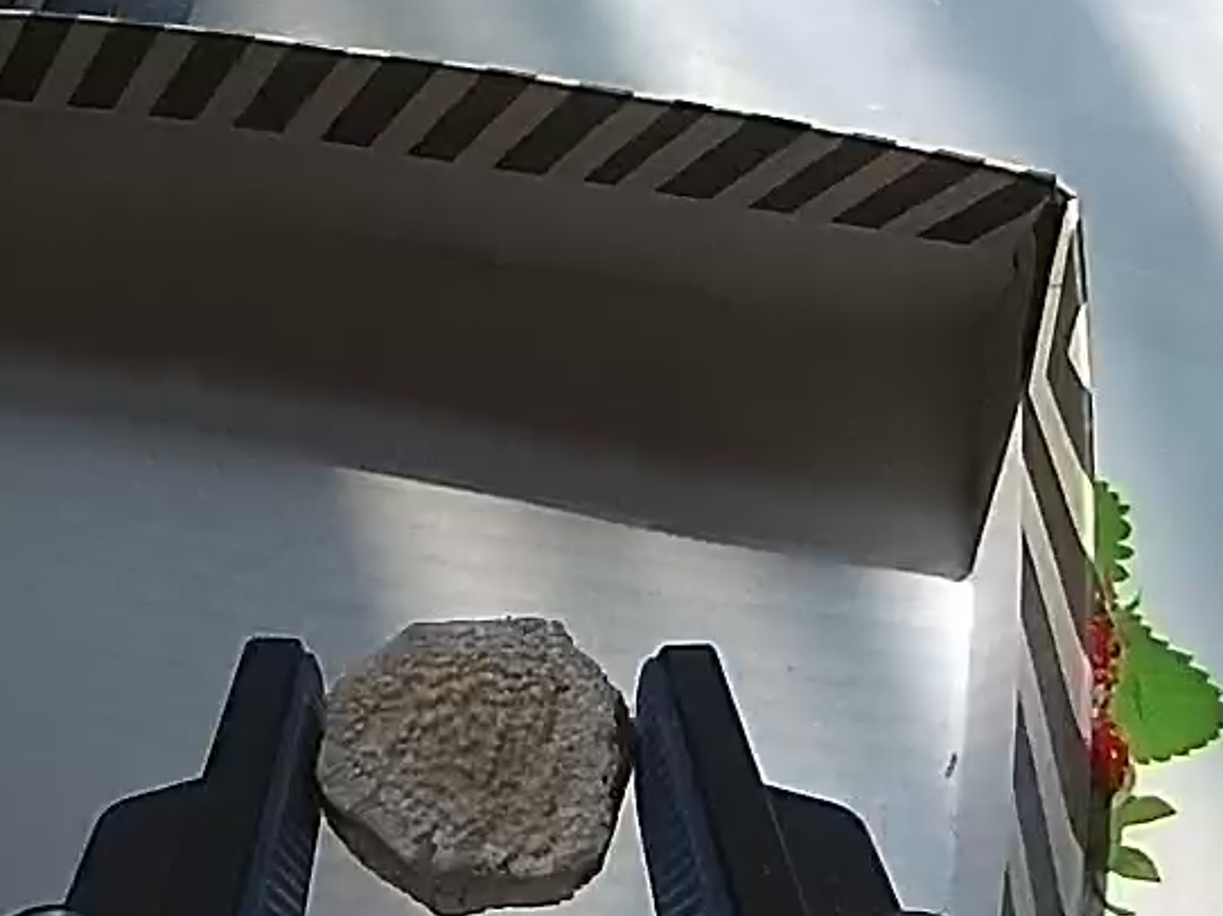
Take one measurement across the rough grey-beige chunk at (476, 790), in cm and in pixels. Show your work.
True size ~ 2.5 cm
Edge pixels: (464, 622), (486, 912)
Size in the image = sqrt((486 - 464)**2 + (912 - 622)**2) = 291 px
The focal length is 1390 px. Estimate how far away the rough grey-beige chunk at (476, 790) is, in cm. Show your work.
Depth = focal length * true size / size in the image = 1390 * 2.5 / 291 = 11.9 cm
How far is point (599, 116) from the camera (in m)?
0.190
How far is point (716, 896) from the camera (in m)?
0.088
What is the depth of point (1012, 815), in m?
0.165
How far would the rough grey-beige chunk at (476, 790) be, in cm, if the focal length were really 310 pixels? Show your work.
Depth = focal length * true size / size in the image = 310 * 2.5 / 291 = 2.7 cm
